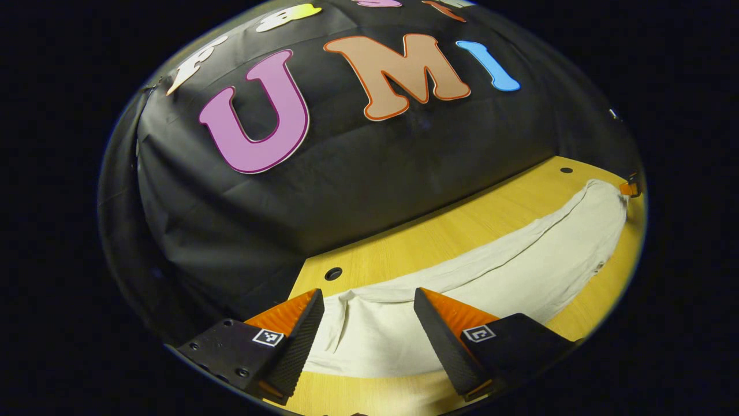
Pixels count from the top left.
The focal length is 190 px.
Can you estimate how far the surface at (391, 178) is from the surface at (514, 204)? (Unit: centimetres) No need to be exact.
Approx. 35 cm.
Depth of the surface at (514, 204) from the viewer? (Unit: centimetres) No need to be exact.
Approx. 38 cm.
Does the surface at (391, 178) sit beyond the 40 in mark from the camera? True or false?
False.
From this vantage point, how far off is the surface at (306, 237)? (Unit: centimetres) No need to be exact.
Approx. 50 cm.
